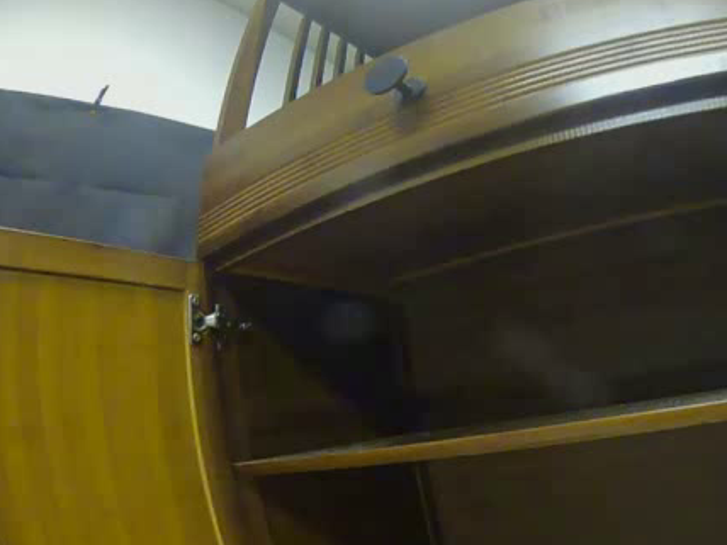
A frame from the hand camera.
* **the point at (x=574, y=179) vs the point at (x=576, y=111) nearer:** the point at (x=576, y=111)
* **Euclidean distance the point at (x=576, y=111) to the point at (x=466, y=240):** 25.3 centimetres
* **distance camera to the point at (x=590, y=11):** 33.7 centimetres
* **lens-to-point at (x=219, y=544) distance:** 43.1 centimetres
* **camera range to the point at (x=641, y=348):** 52.4 centimetres
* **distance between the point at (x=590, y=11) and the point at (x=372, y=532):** 62.5 centimetres
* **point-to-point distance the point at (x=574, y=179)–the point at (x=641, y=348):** 25.9 centimetres
